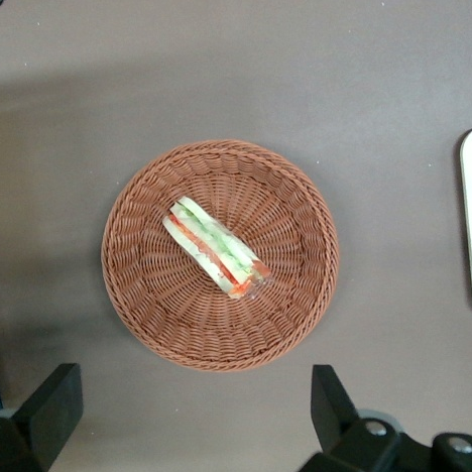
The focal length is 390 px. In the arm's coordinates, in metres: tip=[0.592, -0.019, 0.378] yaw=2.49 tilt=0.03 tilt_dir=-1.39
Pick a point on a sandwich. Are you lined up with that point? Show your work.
Sandwich: pixel (214, 248)
Going straight down, the gripper lands at: (221, 253)
Gap right in the image ≈ -0.009 m
Gap up in the image ≈ 0.004 m
Image right, in the arm's axes = (cos(yaw), sin(yaw)) = (cos(2.49), sin(2.49)) = (-0.795, 0.606)
Image up, in the arm's axes = (-sin(yaw), cos(yaw)) = (-0.606, -0.795)
Move = gap right × image right + gap up × image up = -0.009 × (-0.795, 0.606) + 0.004 × (-0.606, -0.795) = (0.005, -0.009) m
Target = tip + move = (0.592, -0.019) + (0.005, -0.009) = (0.597, -0.028) m
Length of the move = √(0.005² + (-0.009)²) = 0.010 m
Lined up (within 0.02 m)? 0.010 < 0.02, so yes
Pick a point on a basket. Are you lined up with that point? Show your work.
Basket: pixel (135, 301)
Going straight down, the gripper lands at: (221, 253)
Gap right in the image ≈ -0.117 m
Gap up in the image ≈ -0.073 m
Image right, in the arm's axes = (cos(yaw), sin(yaw)) = (cos(2.49), sin(2.49)) = (-0.795, 0.606)
Image up, in the arm's axes = (-sin(yaw), cos(yaw)) = (-0.606, -0.795)
Move = gap right × image right + gap up × image up = -0.117 × (-0.795, 0.606) + (-0.073) × (-0.606, -0.795) = (0.137, -0.013) m
Target = tip + move = (0.592, -0.019) + (0.137, -0.013) = (0.729, -0.032) m
Length of the move = √(0.137² + (-0.013)²) = 0.138 m
Lined up (within 0.02 m)? 0.138 ≥ 0.02, so no
